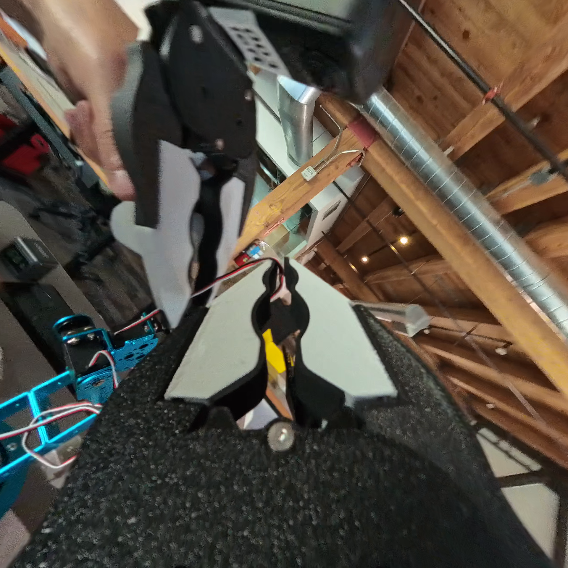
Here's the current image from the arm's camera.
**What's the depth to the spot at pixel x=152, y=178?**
10.8 cm

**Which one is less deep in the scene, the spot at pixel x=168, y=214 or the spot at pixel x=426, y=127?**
the spot at pixel x=168, y=214

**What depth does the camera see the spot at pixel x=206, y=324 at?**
8.6 cm

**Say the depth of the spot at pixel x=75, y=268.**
162.1 cm

